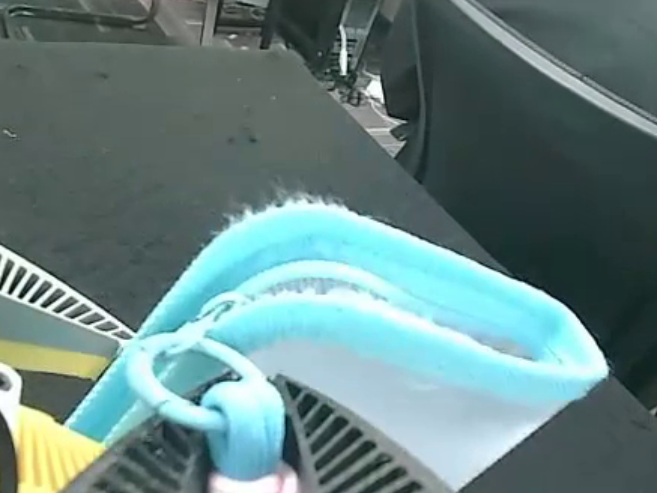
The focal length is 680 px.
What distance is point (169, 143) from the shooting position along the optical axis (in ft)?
1.752

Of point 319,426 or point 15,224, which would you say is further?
point 15,224

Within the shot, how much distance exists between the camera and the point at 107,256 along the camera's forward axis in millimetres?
423

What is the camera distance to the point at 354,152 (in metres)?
0.615

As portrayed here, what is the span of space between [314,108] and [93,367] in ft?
1.550

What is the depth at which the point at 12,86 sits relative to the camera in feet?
1.702

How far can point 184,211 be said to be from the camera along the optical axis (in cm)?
48.0

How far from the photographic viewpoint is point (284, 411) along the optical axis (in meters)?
0.119

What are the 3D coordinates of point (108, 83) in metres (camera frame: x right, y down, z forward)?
(-0.182, -0.135, 0.565)

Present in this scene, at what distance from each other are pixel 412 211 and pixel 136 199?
9.05 inches

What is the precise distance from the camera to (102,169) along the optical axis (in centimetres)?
48.4

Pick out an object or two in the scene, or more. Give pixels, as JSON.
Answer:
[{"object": "blue zipper pull cord", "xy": [238, 423]}]

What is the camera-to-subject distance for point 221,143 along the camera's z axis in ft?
1.831

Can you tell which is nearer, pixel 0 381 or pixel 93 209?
pixel 0 381

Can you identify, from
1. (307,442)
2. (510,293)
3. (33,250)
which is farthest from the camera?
(33,250)

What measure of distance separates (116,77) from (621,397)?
46.9 cm

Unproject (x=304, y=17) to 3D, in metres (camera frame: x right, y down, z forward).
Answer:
(-0.075, -0.703, 2.124)

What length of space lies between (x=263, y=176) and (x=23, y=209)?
18.6cm
